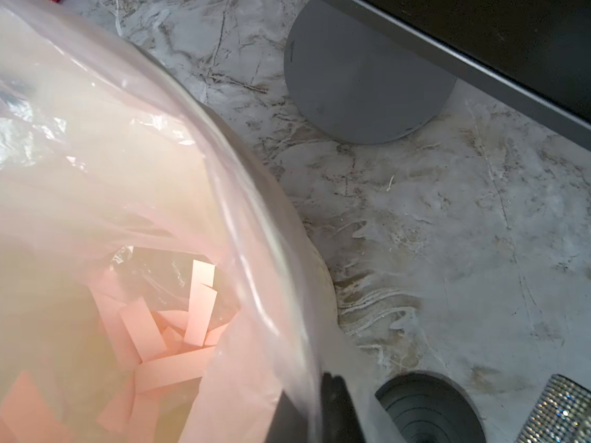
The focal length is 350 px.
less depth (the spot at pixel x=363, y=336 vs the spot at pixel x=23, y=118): the spot at pixel x=23, y=118
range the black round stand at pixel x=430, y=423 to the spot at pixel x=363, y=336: 9.3 cm
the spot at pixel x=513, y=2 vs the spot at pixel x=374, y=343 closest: the spot at pixel x=513, y=2
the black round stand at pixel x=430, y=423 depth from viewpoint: 34.0 cm
